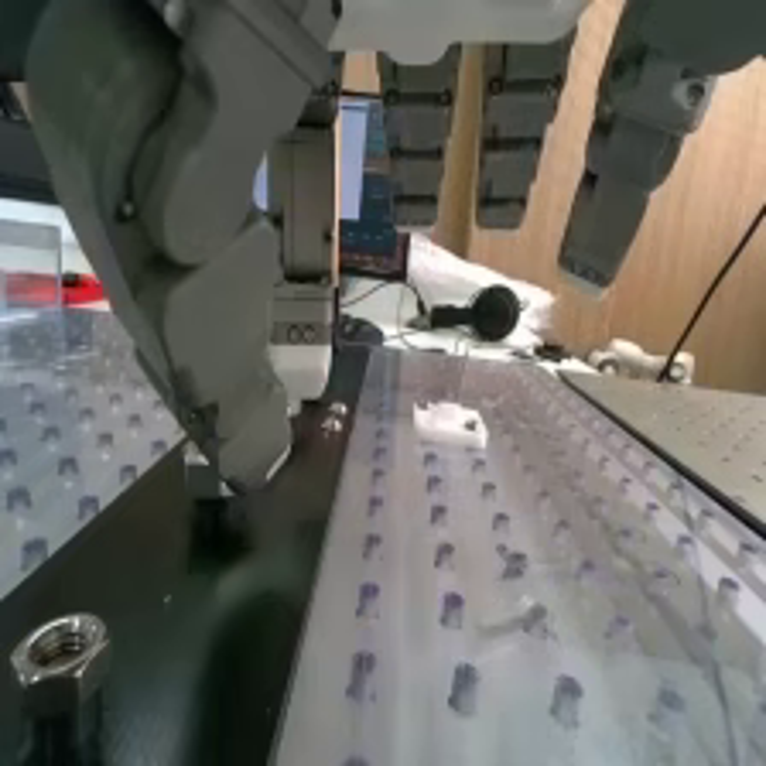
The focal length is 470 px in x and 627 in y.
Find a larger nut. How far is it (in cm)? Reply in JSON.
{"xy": [63, 665], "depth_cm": 7.3}
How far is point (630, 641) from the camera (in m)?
0.125
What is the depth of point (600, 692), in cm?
10.8
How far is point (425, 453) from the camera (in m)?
0.226
